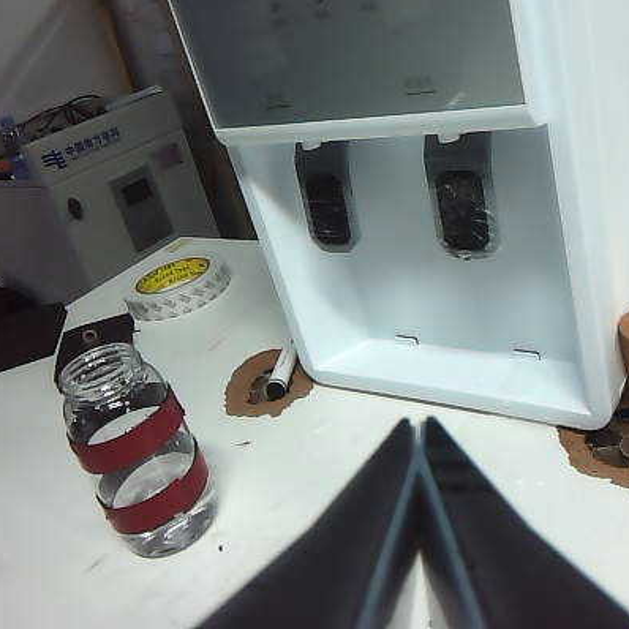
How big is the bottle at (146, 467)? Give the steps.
Physical span ≈ 13.5 cm
Edges: (88, 352), (185, 545)
Span in the image = √((185 − 88)² + (545 − 352)²) = 216 px
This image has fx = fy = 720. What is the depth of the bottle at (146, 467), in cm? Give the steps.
Distance from the camera = focal length × physical span / span in the image = 720 × 13.5 / 216 = 45.0 cm
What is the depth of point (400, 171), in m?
0.48
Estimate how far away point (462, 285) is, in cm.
51.8
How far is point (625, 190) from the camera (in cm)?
45.9
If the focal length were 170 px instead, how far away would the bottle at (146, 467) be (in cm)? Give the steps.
Distance from the camera = focal length × physical span / span in the image = 170 × 13.5 / 216 = 10.6 cm
